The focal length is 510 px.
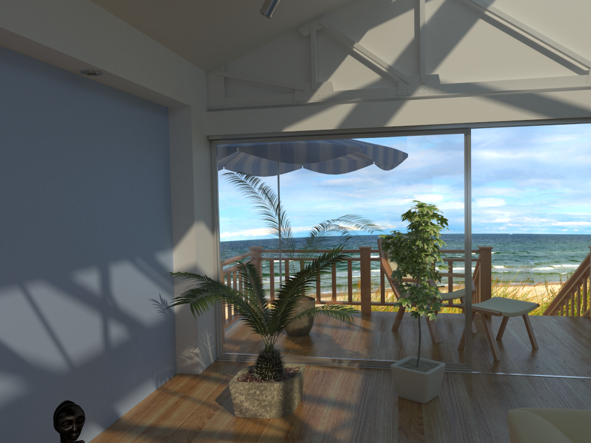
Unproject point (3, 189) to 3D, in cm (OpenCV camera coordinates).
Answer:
(-140, -15, 244)

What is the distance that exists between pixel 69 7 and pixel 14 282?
1426mm

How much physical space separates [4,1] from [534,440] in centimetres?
267

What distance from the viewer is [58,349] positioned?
2819 millimetres

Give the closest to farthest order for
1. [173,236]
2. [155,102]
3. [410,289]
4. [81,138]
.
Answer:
1. [81,138]
2. [410,289]
3. [155,102]
4. [173,236]

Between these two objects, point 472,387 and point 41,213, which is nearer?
point 41,213

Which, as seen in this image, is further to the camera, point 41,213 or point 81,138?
point 81,138

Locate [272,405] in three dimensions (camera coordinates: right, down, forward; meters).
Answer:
(-0.15, 1.20, 3.34)

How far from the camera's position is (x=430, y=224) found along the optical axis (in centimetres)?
336

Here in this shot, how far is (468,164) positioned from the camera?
4096 mm

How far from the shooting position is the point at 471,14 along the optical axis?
4.03m

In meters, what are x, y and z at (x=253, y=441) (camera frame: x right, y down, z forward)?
(-0.25, 1.31, 3.05)

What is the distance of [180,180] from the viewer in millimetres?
4181

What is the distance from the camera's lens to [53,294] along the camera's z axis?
110 inches

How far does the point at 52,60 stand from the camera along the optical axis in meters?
2.71

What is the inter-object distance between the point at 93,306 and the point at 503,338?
12.8 feet

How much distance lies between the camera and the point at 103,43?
2928 mm

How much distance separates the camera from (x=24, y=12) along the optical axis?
232cm

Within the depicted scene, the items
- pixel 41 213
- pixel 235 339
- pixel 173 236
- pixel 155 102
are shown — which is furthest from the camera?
pixel 235 339

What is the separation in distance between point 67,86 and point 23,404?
5.67 feet

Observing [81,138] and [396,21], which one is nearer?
[81,138]

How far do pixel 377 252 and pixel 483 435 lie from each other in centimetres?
167

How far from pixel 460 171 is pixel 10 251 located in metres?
3.22
